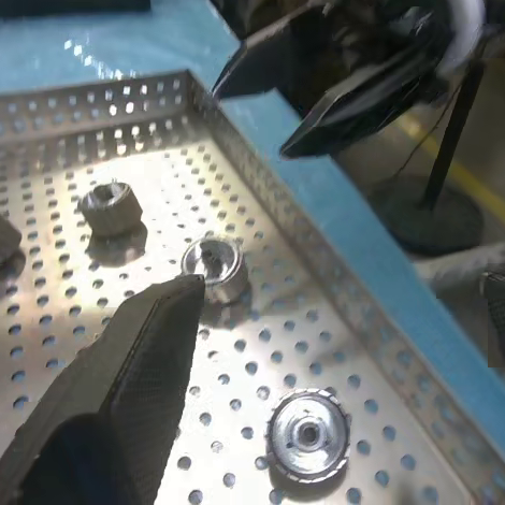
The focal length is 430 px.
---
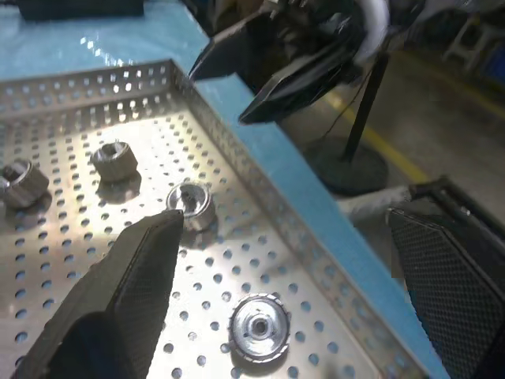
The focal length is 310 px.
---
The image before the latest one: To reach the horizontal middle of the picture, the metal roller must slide right.
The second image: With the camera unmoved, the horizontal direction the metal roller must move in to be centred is right.
